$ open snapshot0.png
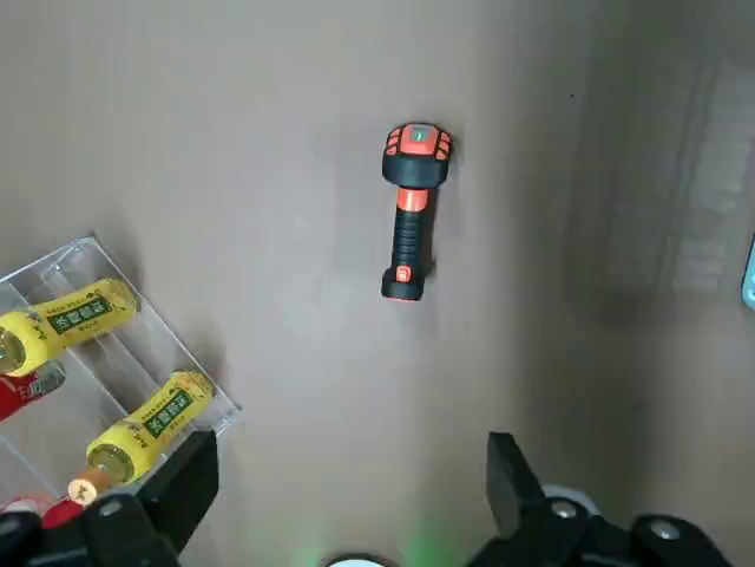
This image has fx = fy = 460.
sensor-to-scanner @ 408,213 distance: 487 millimeters
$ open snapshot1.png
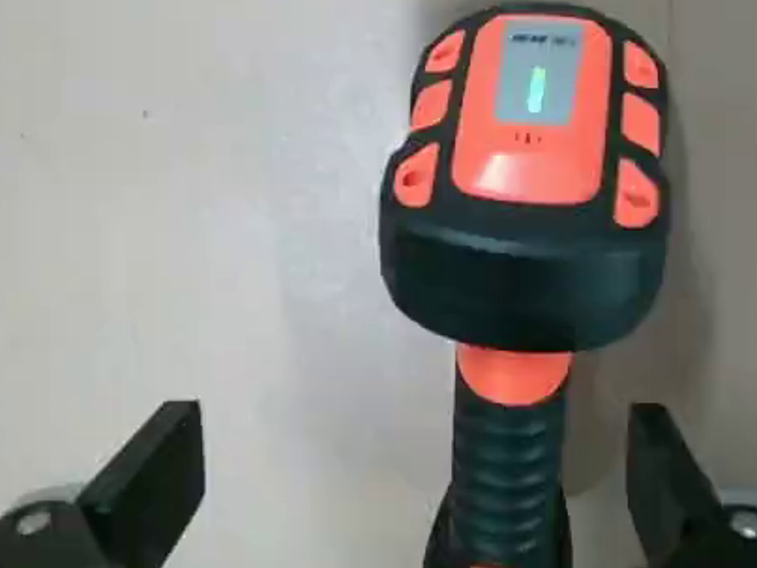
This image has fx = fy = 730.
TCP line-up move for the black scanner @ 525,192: 23 millimeters right, 48 millimeters up
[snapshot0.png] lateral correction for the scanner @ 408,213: right
